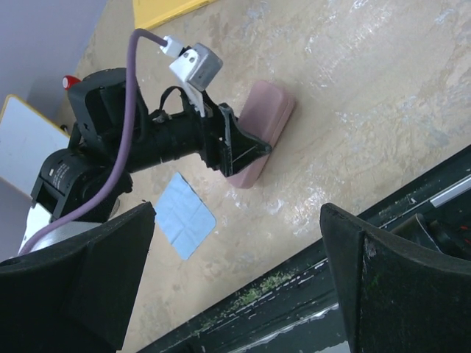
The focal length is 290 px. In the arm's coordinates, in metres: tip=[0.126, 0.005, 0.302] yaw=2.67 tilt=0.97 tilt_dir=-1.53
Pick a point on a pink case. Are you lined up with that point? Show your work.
Pink case: at (268, 106)
Where the gripper would land if lowered straight down: (367, 174)
Error right in the image: about -0.130 m
Error up in the image: about 0.100 m
Image right, in the arm's axes = (cos(yaw), sin(yaw)) = (cos(2.67), sin(2.67)) = (-0.891, 0.454)
Image up, in the arm's axes = (-sin(yaw), cos(yaw)) = (-0.454, -0.891)
Move = error right * image right + error up * image up = -0.130 * (-0.891, 0.454) + 0.100 * (-0.454, -0.891) = (0.070, -0.148) m
New position = tip + move = (0.126, 0.005) + (0.070, -0.148) = (0.196, -0.143) m
Length of the move = sqrt(0.070^2 + (-0.148)^2) = 0.164 m
Lined up (within 0.02 m)? 0.164 >= 0.02, so no
